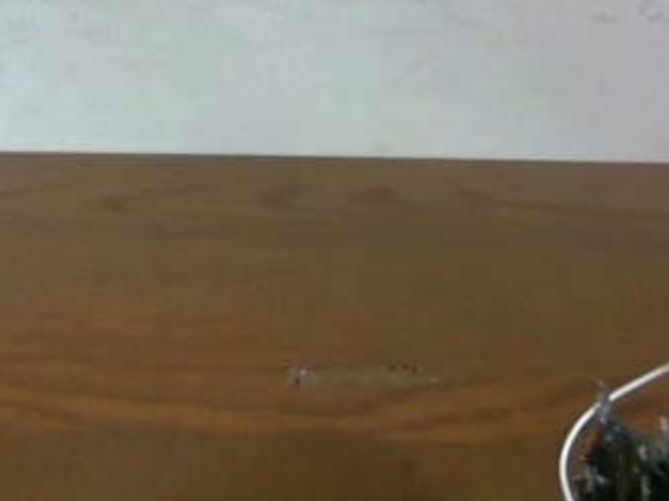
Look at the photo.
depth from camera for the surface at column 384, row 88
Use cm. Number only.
56.9

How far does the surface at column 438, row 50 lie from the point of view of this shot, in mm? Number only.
556

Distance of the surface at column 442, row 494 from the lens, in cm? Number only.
30.1

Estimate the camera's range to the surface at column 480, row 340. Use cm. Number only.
40.1

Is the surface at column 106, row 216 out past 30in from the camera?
no

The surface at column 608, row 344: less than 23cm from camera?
no

